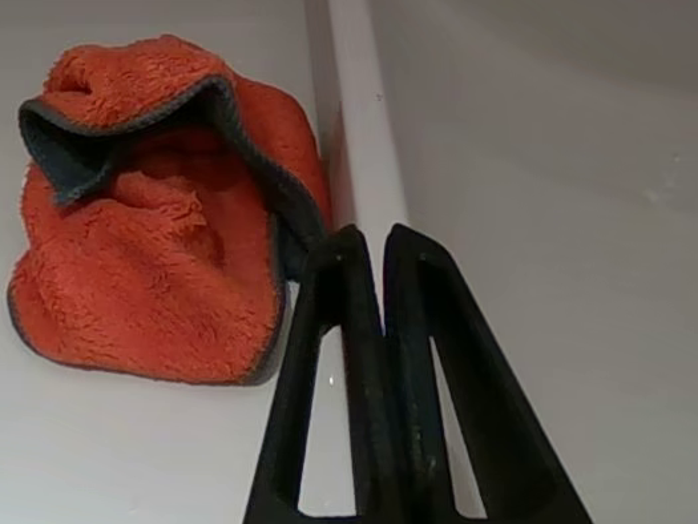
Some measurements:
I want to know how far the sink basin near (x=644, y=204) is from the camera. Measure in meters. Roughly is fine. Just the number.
0.42
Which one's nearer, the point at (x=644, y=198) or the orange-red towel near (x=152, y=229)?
orange-red towel near (x=152, y=229)
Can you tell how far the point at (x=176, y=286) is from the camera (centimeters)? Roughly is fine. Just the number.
27
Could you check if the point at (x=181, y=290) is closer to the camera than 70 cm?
yes
